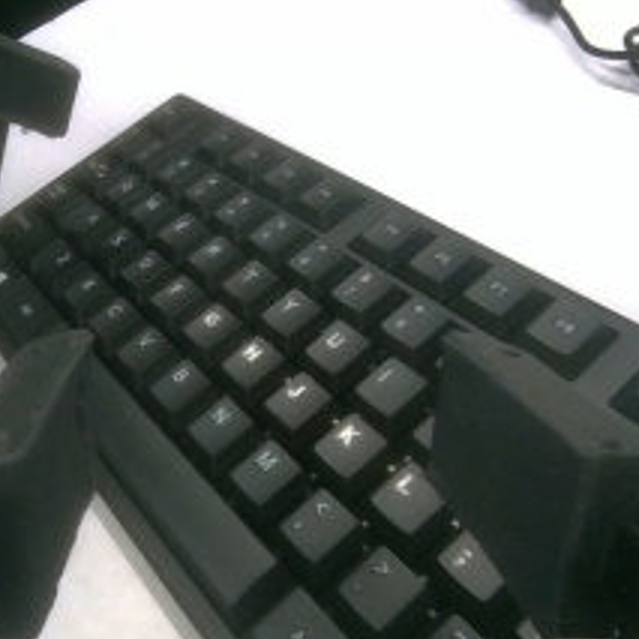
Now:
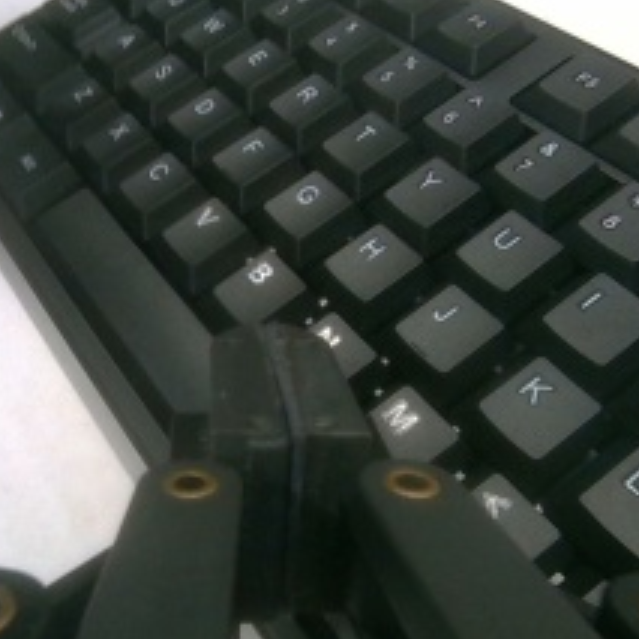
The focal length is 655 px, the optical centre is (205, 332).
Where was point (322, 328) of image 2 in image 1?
[218, 408]
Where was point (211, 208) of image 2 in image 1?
[149, 333]
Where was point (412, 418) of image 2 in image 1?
[273, 460]
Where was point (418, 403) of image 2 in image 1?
[277, 450]
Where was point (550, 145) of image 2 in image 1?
[366, 275]
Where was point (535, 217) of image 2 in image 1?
[355, 324]
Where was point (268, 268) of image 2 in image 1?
[186, 371]
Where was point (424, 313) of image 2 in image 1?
[283, 392]
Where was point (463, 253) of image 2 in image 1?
[309, 351]
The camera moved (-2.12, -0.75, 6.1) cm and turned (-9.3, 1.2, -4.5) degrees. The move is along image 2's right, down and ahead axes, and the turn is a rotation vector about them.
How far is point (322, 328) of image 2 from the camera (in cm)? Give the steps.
In image 1: (218, 408)
Lens distortion: small
Corrected for the turn = (218, 408) rotated by (9.3, -1.2, 4.5) degrees = (202, 302)
Disparity in x = 202 - 322 = -120 px
Pixels from centre = 202 - 205 = -3 px
Depth = (focal length · move right - pixels from centre · move ahead) / disparity = (655 · (-2.12) - (-3) · 6.1) / (-120) = (-1388.6 - (-18.3)) / (-120) = -1370.3 / (-120) = 11.4 cm
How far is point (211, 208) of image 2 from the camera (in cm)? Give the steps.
In image 1: (149, 333)
Lens distortion: small
Corrected for the turn = (149, 333) rotated by (9.3, -1.2, 4.5) degrees = (139, 221)
Disparity in x = 139 - 211 = -72 px
Pixels from centre = 139 - 205 = -66 px
Depth = (focal length · move right - pixels from centre · move ahead) / disparity = (655 · (-2.12) - (-66) · 6.1) / (-72) = (-1388.6 - (-402.6)) / (-72) = -986 / (-72) = 13.7 cm
